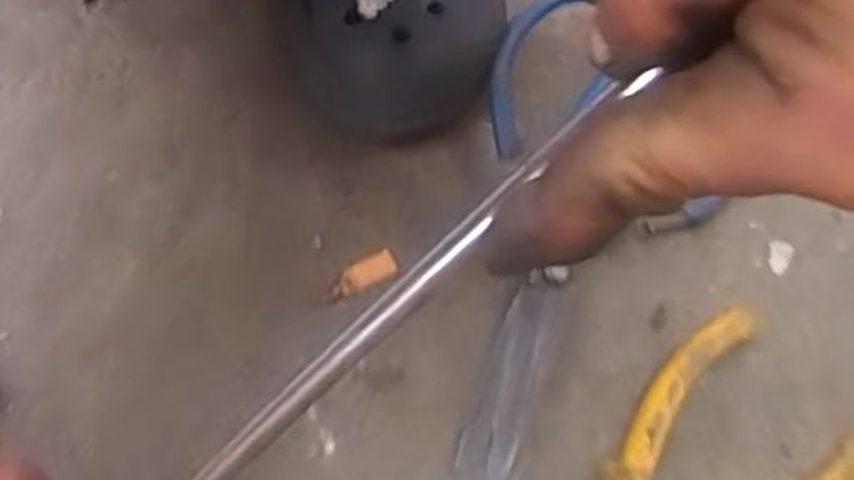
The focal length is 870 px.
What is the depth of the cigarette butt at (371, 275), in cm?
38.6
